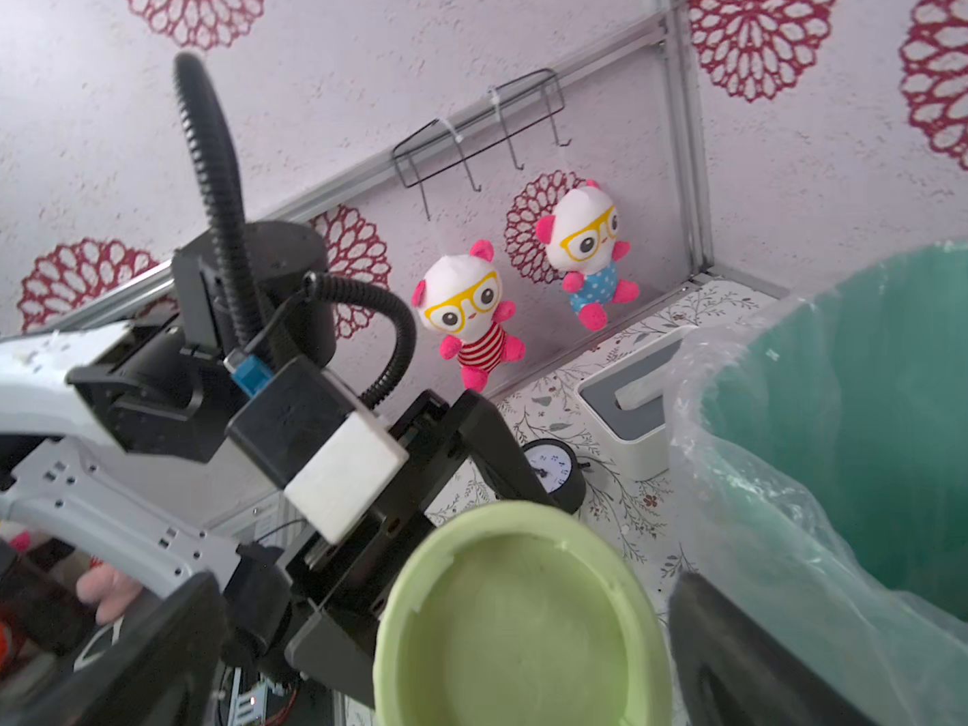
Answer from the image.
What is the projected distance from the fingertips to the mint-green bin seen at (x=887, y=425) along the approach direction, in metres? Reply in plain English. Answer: Looking down the gripper's axis, the fingertips are behind the mint-green bin seen at (x=887, y=425) by 0.181m.
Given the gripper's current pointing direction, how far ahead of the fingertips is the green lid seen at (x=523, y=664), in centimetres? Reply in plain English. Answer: Ignoring sideways offset, the green lid seen at (x=523, y=664) is ahead of the fingertips along the tool axis by 0.9cm.
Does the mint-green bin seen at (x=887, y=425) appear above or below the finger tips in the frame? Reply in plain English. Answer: The mint-green bin seen at (x=887, y=425) appears above the finger tips in the frame.
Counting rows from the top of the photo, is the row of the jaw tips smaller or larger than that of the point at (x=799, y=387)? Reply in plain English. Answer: The row number is larger for the jaw tips.
